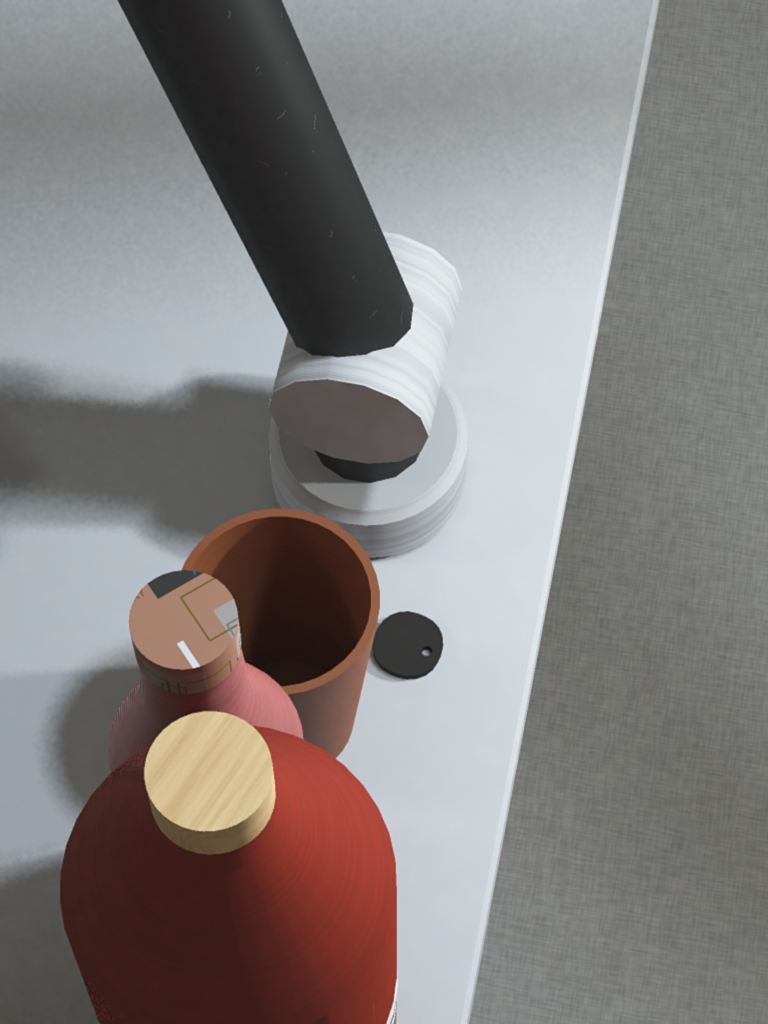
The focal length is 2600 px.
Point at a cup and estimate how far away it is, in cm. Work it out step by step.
Pixel: (300, 610)
Opposite edges: (238, 516), (362, 683)
Size in pixels = √((362 − 238)² + (683 − 516)²) = 208 px
Real size ≈ 7.1 cm
Distance from the camera = focal length × real size ÷ size in pixels = 2600 × 7.1 ÷ 208 = 88.8 cm
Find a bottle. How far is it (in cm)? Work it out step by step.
Pixel: (232, 884)
Opposite edges: (61, 867), (395, 867)
Size in pixels = 395 − 61 = 334 px
Real size ≈ 8.7 cm
Distance from the camera = focal length × real size ÷ size in pixels = 2600 × 8.7 ÷ 334 = 67.7 cm
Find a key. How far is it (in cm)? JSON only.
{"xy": [407, 645], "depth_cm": 95.8}
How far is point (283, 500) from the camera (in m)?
0.972
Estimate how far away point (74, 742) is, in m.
0.946
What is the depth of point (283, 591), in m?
0.915
